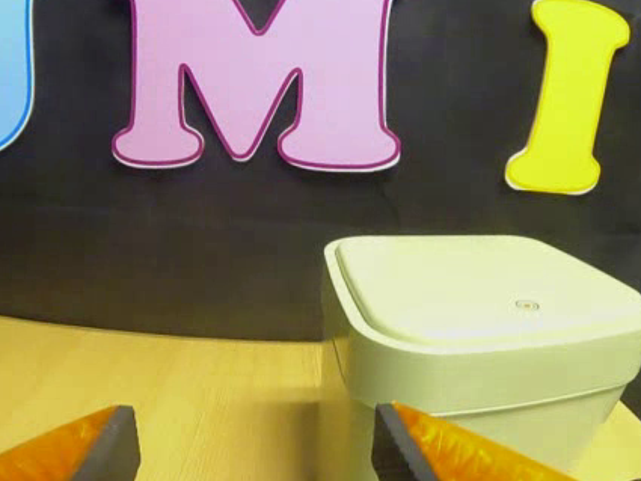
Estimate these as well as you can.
Depth estimate for the point at [106, 143], please.
About 550 mm from the camera.
What's the distance from my viewpoint to the point at [590, 261]?
The camera is 688 mm from the point at [590, 261].
What distance is there between the point at [435, 83] and the point at [17, 11]?
My estimate is 528 mm.
Compare the depth of the point at [435, 83] and the point at [385, 332]; which is closer to the camera?
That would be the point at [385, 332].
